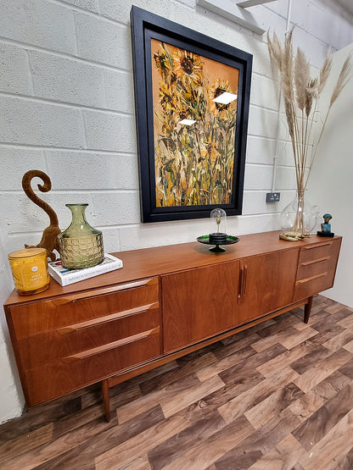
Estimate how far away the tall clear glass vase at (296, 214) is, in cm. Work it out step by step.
Opposite edges: (297, 193), (297, 239)
Actual size ≈ 37.8 cm
Size in pixels = 239 − 193 = 46 px
Focal length ≈ 190 px
Distance from the camera = focal length × actual size ÷ size in pixels = 190 × 37.8 ÷ 46 = 156.1 cm
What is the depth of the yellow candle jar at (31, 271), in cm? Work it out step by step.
Opposite edges: (29, 248), (29, 294)
Actual size ≈ 17.1 cm
Size in pixels = 294 − 248 = 46 px
Distance from the camera = focal length × actual size ÷ size in pixels = 190 × 17.1 ÷ 46 = 70.6 cm
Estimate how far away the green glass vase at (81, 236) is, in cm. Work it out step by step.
Opposite edges: (81, 203), (81, 269)
Actual size ≈ 29.8 cm
Size in pixels = 269 − 203 = 66 px
Distance from the camera = focal length × actual size ÷ size in pixels = 190 × 29.8 ÷ 66 = 85.8 cm
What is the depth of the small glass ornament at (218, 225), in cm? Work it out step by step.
Opposite edges: (218, 208), (218, 246)
Actual size ≈ 25.8 cm
Size in pixels = 246 − 208 = 38 px
Distance from the camera = focal length × actual size ÷ size in pixels = 190 × 25.8 ÷ 38 = 129.0 cm
